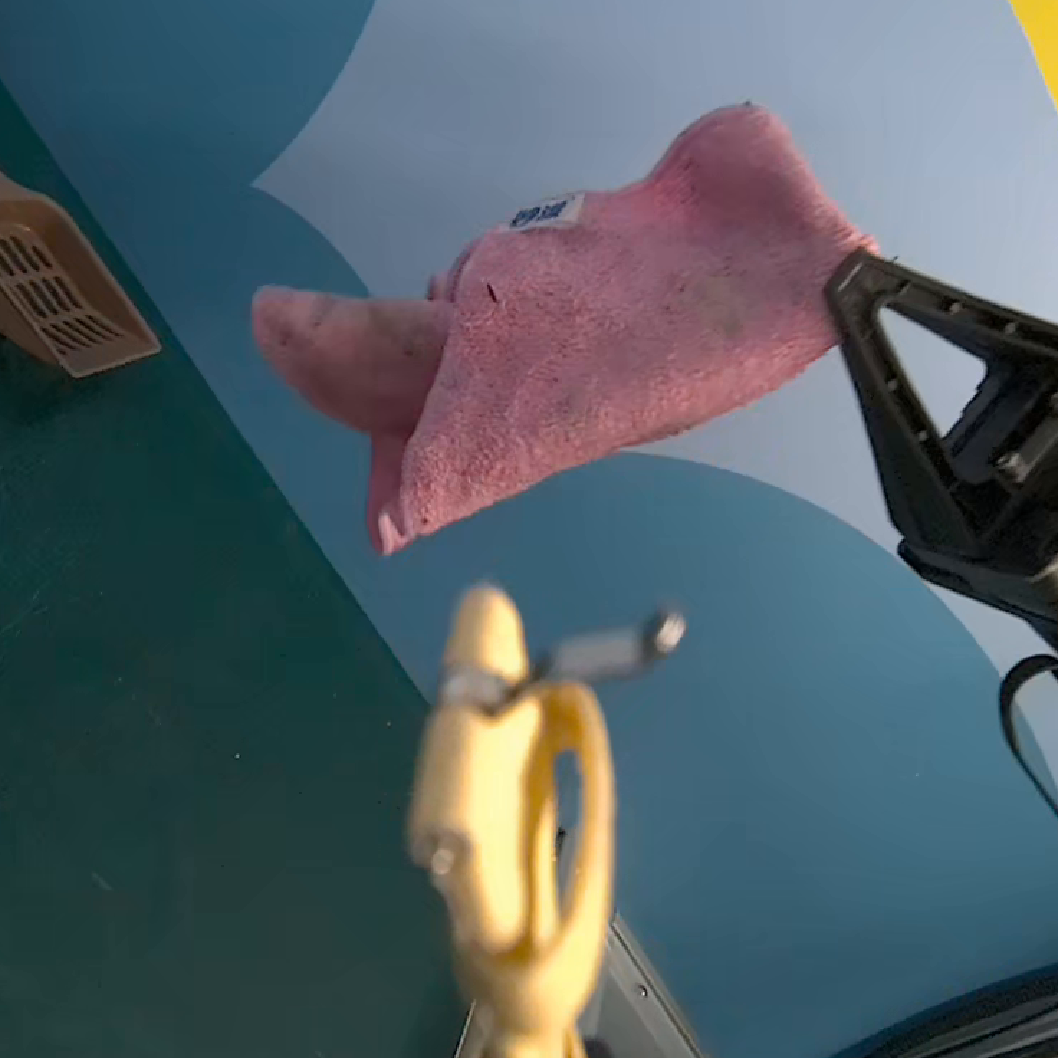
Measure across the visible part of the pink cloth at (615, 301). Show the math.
Real size ~ 16.4 cm
Endpoints: (334, 419), (838, 209)
Apparent size = sqrt((838 - 334)**2 + (419 - 209)**2) = 546 px
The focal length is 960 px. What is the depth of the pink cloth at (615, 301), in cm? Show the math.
Depth = focal length * real size / apparent size = 960 * 16.4 / 546 = 28.8 cm
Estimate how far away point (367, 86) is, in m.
0.592
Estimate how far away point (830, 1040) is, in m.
0.738
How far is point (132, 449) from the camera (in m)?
0.514
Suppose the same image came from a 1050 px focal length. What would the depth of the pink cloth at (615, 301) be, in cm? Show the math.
Depth = focal length * real size / apparent size = 1050 * 16.4 / 546 = 31.5 cm
